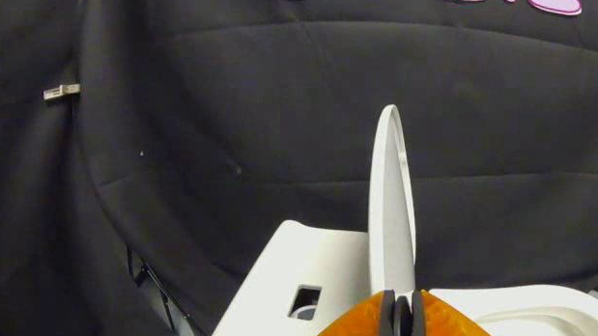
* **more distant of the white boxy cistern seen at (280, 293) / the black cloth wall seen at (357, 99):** The black cloth wall.
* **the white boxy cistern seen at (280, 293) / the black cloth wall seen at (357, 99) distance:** 44.5 cm.
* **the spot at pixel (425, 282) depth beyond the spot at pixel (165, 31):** 16.8 cm.
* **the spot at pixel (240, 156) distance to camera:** 71.5 cm.
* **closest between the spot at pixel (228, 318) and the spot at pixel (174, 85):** The spot at pixel (228, 318).
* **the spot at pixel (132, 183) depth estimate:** 78.7 cm.
